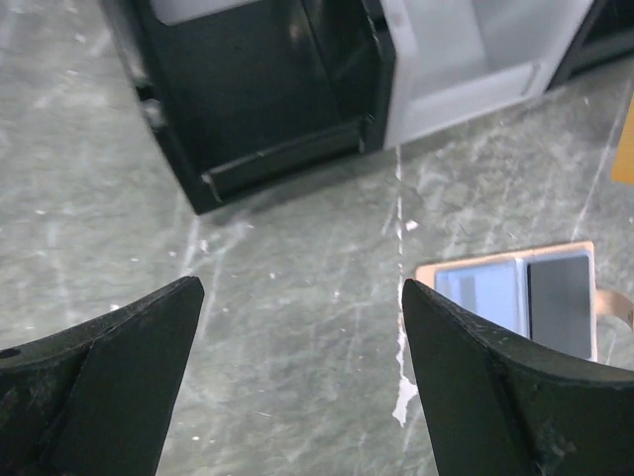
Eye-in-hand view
Of the two, the spot at (415,341) and the spot at (411,19), the one nearest the camera is the spot at (415,341).
The spot at (407,216) sits 28 centimeters from the camera.
Behind the spot at (470,350), at a greater camera distance, sits the spot at (370,316), by 19 centimeters.
The range from the camera to the spot at (505,160) is 29 centimeters.
Measured from the camera, the spot at (382,68) is 19 centimeters away.
